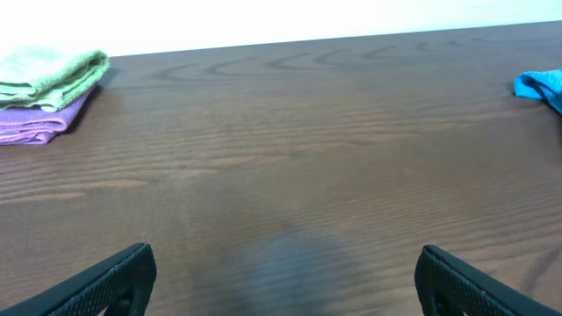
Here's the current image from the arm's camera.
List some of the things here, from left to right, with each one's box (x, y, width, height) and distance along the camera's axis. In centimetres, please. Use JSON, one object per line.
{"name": "green cloth", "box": [0, 47, 110, 64], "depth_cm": 34.4}
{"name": "purple cloth", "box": [0, 86, 95, 60], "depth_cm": 33.8}
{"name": "blue cloth", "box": [515, 69, 47, 45], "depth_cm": 45.2}

